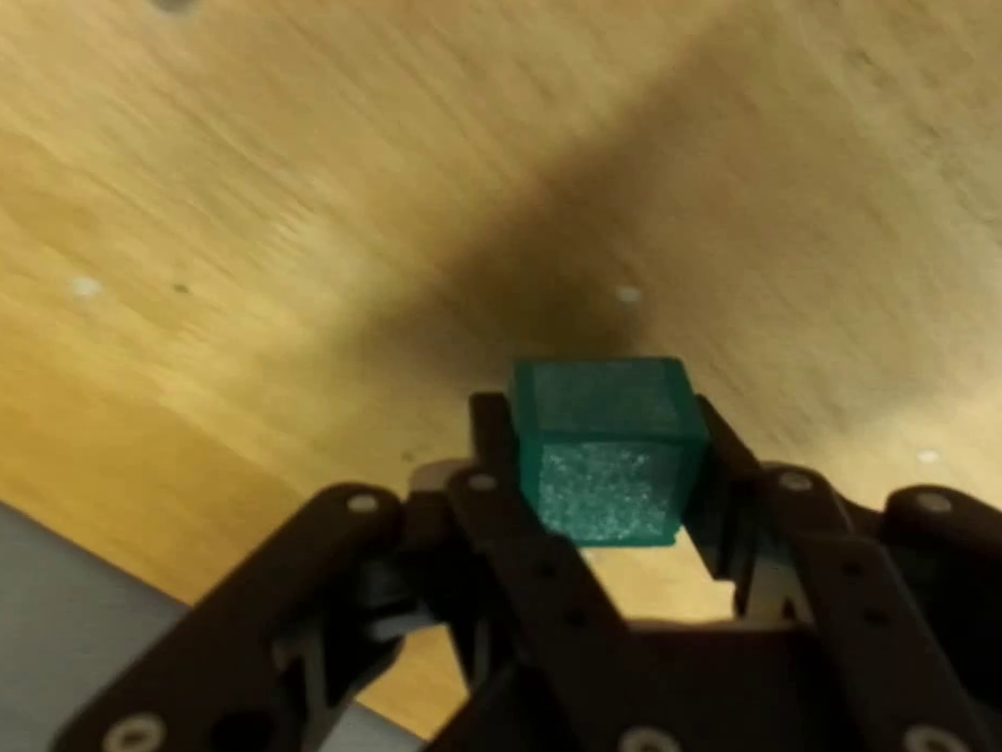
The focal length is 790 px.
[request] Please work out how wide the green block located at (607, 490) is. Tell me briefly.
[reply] Something like 0.034 m.
